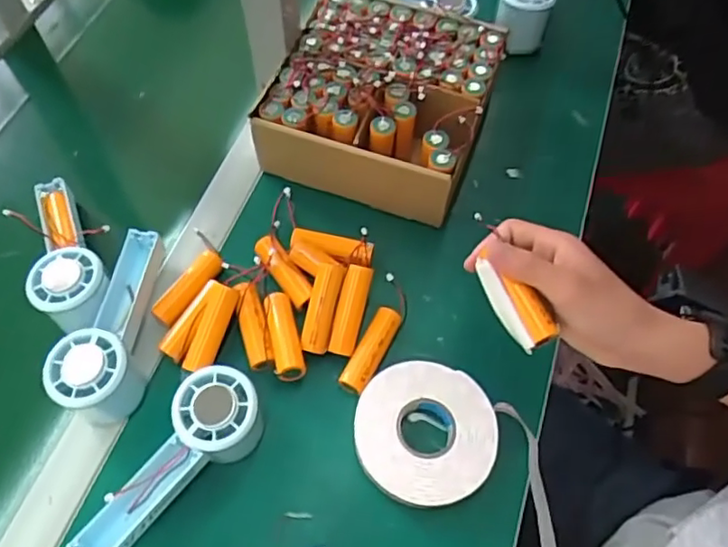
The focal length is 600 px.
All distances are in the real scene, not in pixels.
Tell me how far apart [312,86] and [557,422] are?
0.380 meters

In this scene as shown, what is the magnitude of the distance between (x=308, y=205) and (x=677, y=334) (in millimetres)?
315

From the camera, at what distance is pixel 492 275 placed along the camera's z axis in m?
0.397

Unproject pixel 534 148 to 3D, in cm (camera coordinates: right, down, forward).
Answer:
(16.5, -12.2, 59.3)

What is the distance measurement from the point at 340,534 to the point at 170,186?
3.987 ft

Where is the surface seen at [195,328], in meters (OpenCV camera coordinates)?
(-0.134, 0.044, 0.468)

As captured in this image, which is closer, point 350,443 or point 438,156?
point 350,443

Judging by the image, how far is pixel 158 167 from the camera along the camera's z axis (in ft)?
4.620

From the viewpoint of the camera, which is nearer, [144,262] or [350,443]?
[350,443]

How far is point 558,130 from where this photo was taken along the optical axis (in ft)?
2.019

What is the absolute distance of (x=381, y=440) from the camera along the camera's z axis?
44.0cm

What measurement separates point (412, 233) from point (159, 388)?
25.4 centimetres

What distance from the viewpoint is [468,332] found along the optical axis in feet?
1.650

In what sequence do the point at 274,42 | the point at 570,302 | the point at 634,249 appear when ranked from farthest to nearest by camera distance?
the point at 634,249 → the point at 274,42 → the point at 570,302

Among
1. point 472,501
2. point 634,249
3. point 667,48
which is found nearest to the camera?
point 472,501

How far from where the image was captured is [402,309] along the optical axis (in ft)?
1.606

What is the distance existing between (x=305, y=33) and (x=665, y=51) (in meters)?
0.471

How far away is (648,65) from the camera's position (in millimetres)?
768

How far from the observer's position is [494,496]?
44.3cm

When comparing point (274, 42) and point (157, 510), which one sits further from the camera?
point (274, 42)

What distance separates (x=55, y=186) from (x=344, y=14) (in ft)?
1.027

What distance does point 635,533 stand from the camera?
1.584ft

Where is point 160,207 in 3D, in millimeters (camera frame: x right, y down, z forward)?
(-535, -172, 1539)
